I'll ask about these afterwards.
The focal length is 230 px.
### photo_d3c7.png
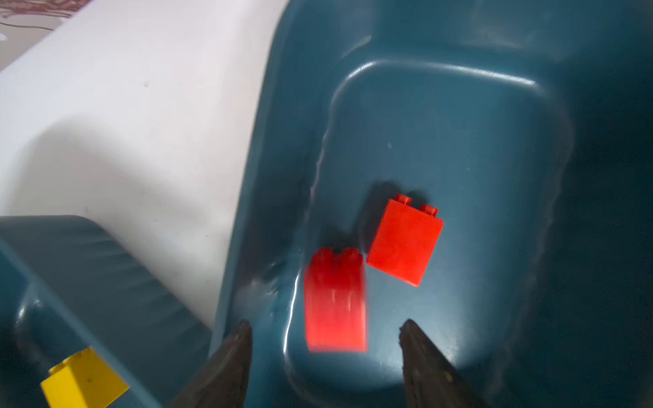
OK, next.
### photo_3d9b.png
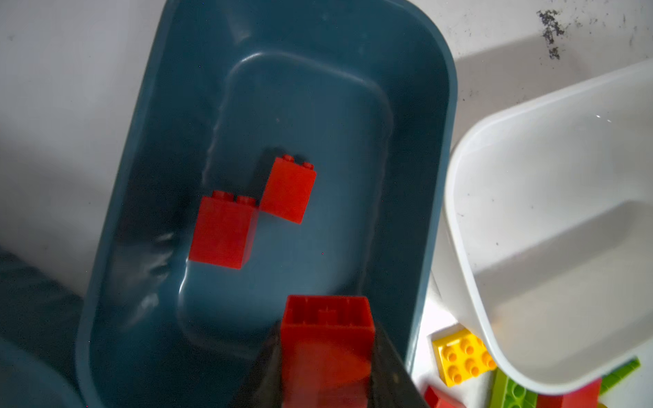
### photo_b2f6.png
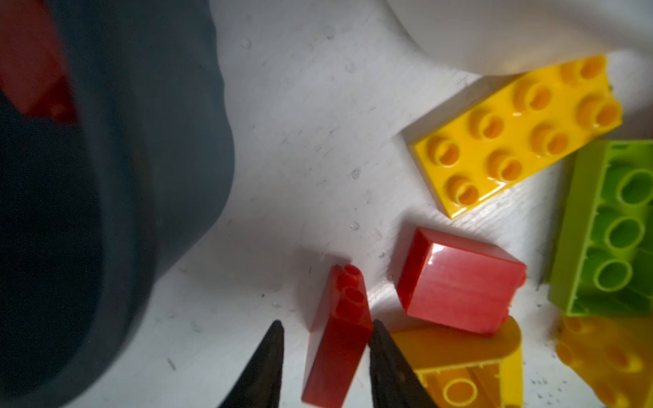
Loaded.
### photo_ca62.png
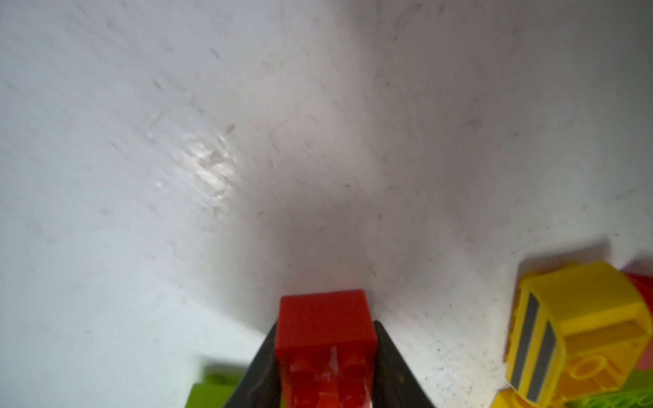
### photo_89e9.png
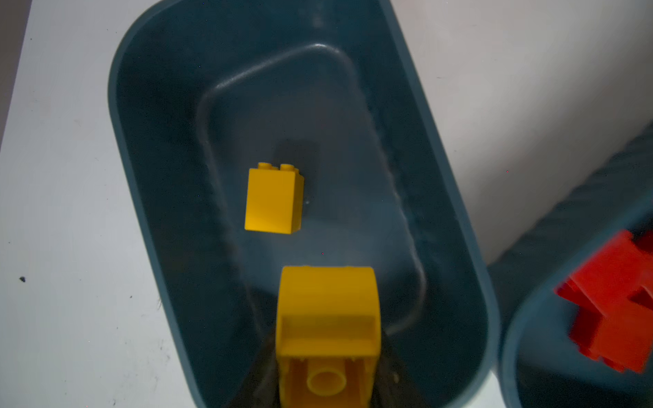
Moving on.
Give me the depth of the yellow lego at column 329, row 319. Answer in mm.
74
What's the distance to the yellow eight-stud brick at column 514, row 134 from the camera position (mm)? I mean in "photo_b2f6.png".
81
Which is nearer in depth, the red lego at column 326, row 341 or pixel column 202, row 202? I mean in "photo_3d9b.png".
red lego at column 326, row 341
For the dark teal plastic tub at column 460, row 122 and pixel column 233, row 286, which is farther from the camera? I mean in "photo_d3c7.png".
dark teal plastic tub at column 460, row 122
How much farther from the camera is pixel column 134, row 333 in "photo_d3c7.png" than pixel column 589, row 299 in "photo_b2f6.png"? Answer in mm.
38
